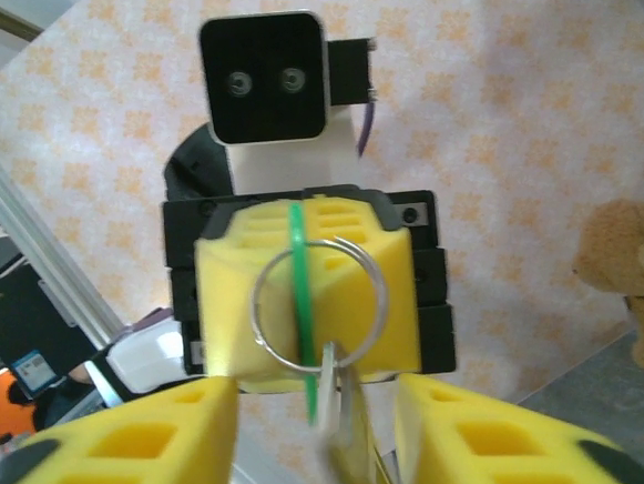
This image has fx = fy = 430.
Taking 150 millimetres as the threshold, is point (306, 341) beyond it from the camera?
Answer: No
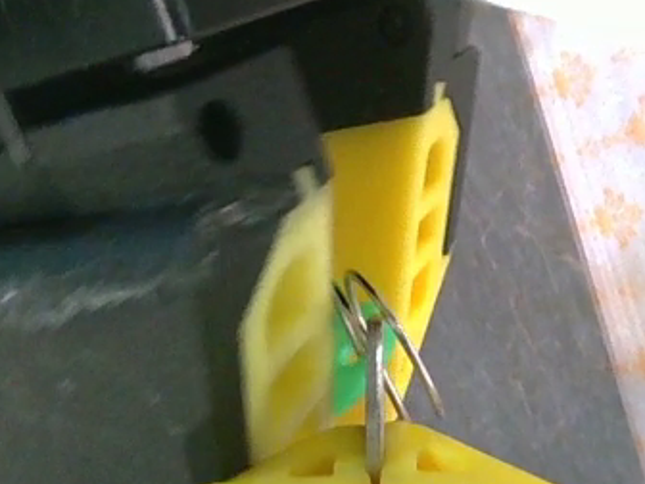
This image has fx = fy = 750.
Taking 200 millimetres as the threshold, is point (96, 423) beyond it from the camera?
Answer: No
